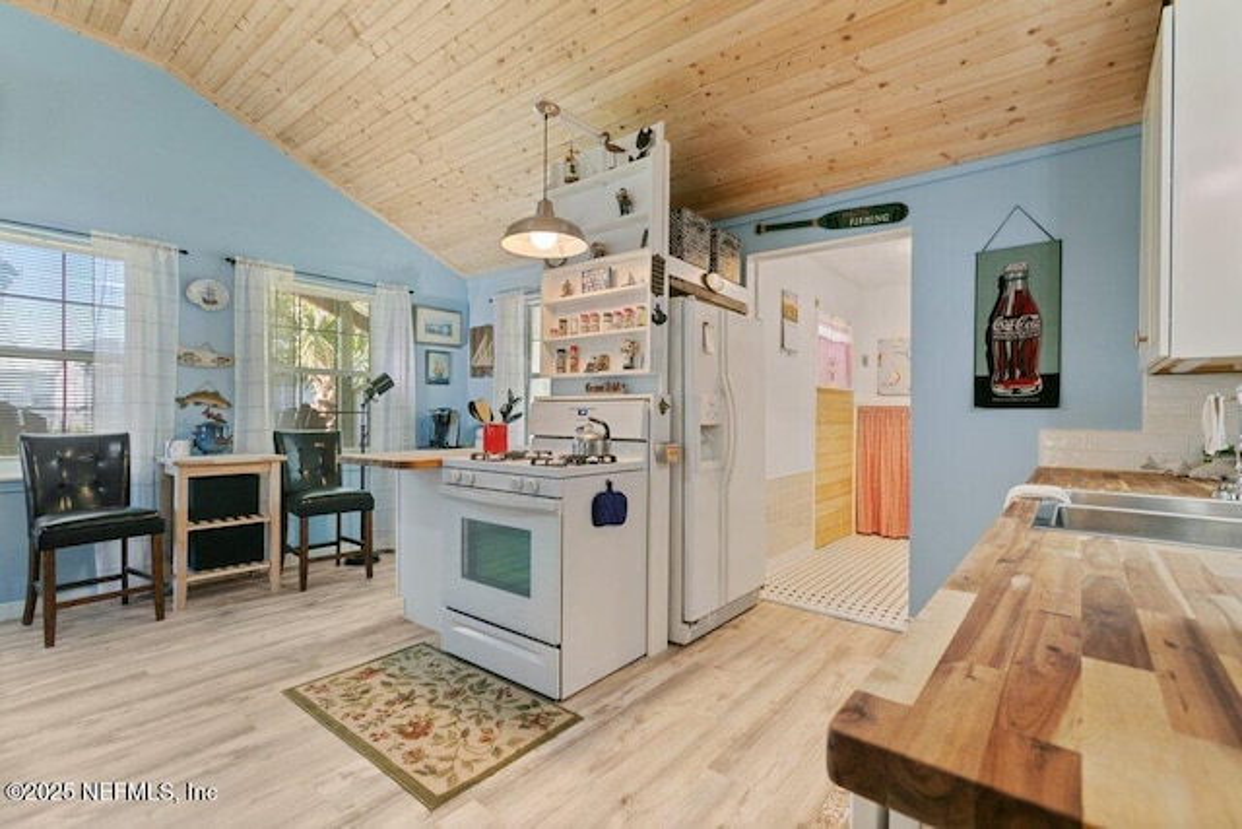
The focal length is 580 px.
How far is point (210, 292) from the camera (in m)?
3.920
